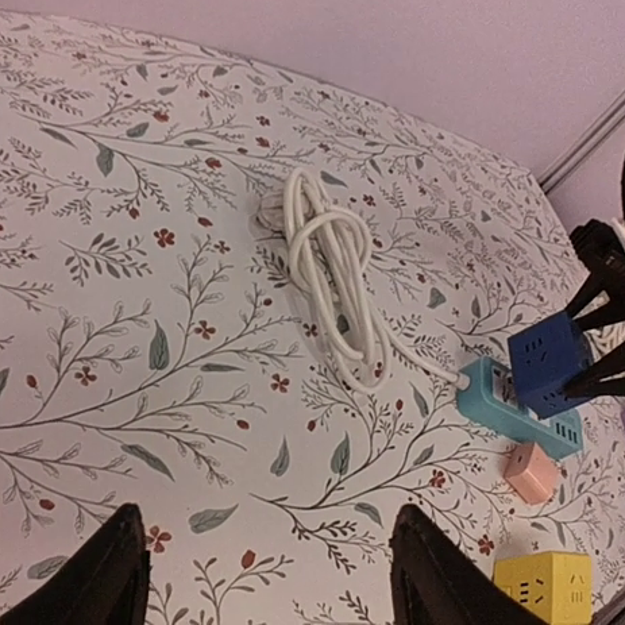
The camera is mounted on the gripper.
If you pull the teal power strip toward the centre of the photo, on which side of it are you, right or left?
left
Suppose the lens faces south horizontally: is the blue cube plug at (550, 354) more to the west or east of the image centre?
west
